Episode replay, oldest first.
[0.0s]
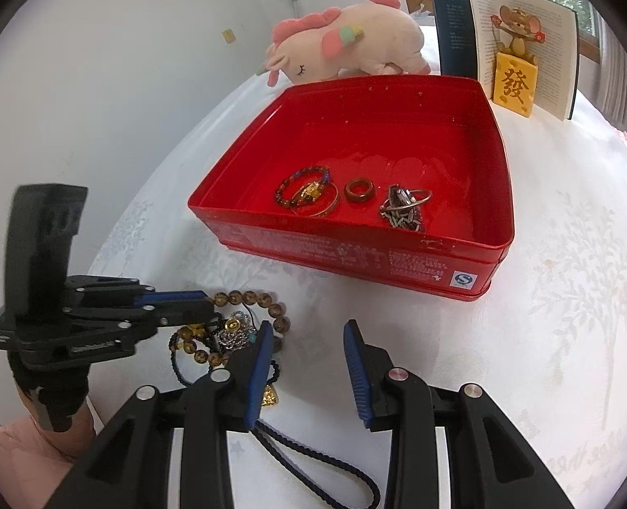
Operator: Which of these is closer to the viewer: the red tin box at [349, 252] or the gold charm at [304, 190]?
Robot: red tin box
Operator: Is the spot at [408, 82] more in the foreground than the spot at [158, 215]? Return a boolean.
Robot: True
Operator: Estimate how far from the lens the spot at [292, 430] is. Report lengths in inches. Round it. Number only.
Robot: 6
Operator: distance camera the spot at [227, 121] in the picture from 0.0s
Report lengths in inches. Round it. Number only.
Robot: 19
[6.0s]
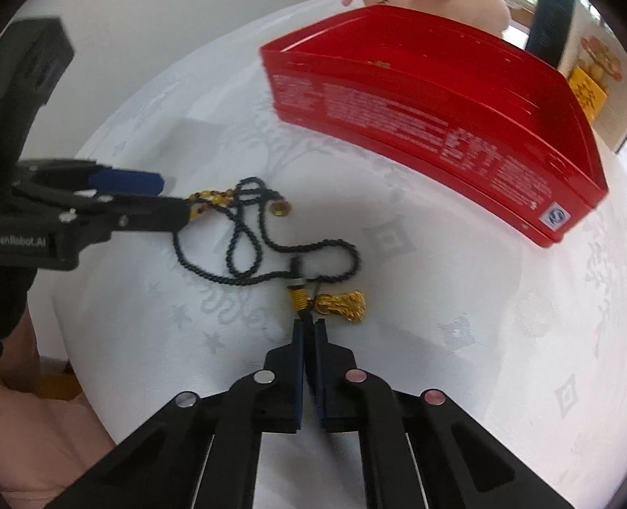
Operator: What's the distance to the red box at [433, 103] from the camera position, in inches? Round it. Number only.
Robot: 4
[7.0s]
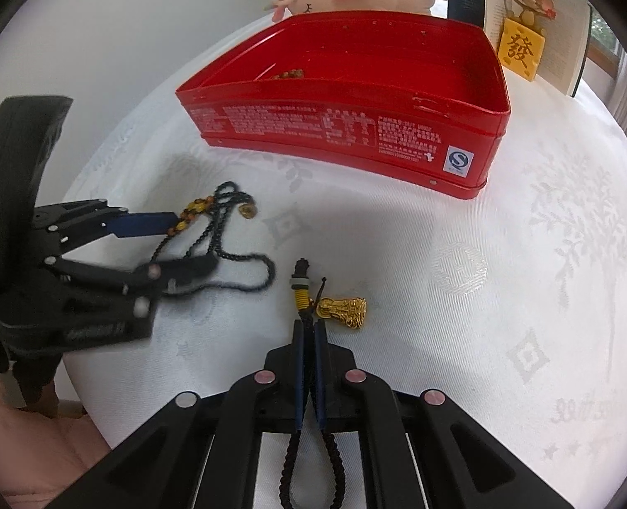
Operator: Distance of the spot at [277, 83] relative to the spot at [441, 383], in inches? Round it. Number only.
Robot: 7
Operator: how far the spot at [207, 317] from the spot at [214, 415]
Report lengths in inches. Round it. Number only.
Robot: 3
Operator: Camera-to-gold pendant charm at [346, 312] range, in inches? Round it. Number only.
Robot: 5
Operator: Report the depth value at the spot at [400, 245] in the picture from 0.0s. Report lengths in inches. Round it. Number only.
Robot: 5
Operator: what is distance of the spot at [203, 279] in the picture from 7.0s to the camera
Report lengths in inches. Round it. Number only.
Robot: 6
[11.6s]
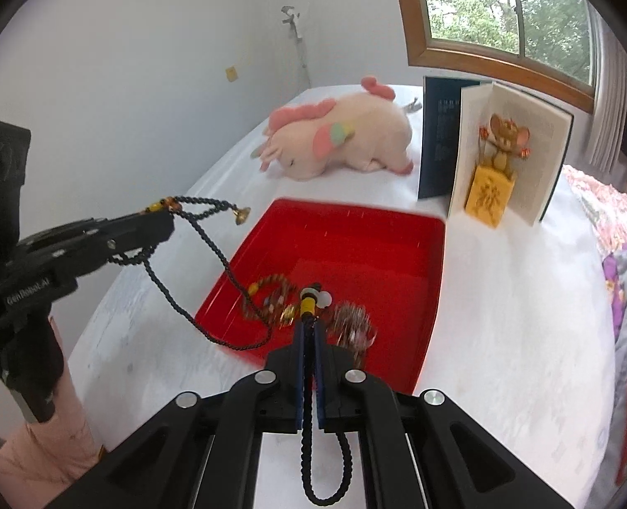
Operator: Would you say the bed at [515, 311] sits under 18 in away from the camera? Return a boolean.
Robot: True
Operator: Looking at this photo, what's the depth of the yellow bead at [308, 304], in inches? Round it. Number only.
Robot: 5
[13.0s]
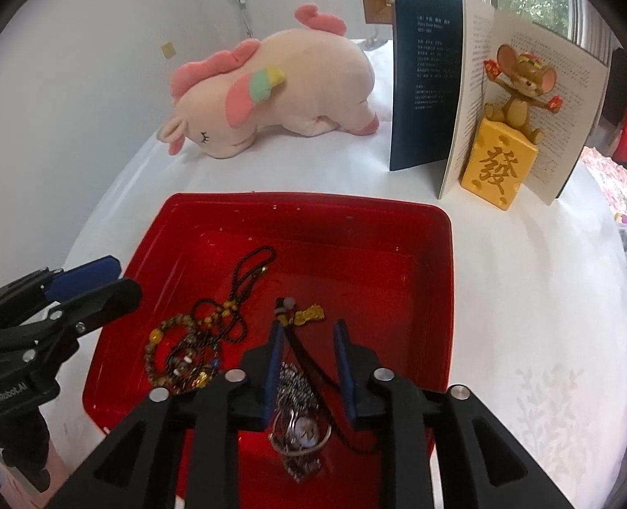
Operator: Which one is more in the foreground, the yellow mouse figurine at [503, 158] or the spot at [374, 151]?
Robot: yellow mouse figurine at [503, 158]
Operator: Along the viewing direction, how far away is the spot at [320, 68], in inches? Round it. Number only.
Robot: 9
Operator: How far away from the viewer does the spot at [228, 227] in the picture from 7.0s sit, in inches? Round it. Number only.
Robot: 7
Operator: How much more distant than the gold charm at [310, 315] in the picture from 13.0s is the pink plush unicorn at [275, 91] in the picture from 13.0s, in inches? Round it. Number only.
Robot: 2
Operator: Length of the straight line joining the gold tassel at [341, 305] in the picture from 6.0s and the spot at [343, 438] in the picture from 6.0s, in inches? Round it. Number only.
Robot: 3
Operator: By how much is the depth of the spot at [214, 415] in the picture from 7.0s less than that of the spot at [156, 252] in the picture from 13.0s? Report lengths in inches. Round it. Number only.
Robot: 6
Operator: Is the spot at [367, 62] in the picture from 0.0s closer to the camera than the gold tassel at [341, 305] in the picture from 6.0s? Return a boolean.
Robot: False
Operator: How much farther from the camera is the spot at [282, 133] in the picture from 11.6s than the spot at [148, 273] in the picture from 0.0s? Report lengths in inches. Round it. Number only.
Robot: 6
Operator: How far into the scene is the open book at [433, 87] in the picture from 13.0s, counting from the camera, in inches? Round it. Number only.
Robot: 7
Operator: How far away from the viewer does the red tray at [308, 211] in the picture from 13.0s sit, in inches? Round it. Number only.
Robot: 8
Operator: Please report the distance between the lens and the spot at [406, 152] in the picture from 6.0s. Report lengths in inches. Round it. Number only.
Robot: 6
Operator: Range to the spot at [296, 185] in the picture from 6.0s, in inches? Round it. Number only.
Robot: 6
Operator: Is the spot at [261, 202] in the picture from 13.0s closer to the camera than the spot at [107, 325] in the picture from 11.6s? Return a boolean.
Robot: True
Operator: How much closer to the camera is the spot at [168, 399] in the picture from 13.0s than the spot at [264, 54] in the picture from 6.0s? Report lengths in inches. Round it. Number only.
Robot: 3
